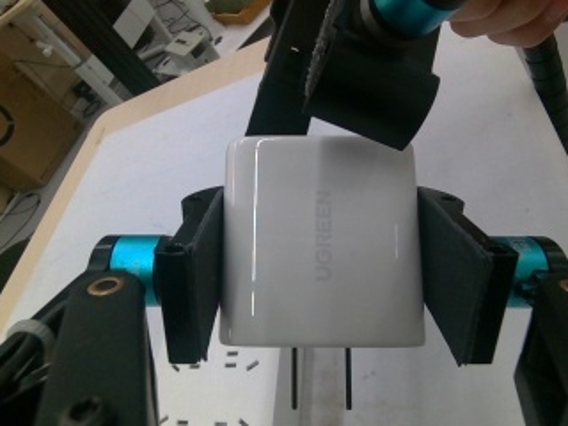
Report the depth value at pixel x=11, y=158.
roughly 2.16 metres

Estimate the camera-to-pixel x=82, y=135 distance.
roughly 2.50 metres

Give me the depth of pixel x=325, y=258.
roughly 0.09 metres

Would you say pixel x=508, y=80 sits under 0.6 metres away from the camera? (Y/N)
Y

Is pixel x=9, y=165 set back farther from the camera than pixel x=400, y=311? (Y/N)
Y

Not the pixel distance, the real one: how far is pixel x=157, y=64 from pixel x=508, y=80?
roughly 2.31 metres

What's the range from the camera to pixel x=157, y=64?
roughly 2.26 metres

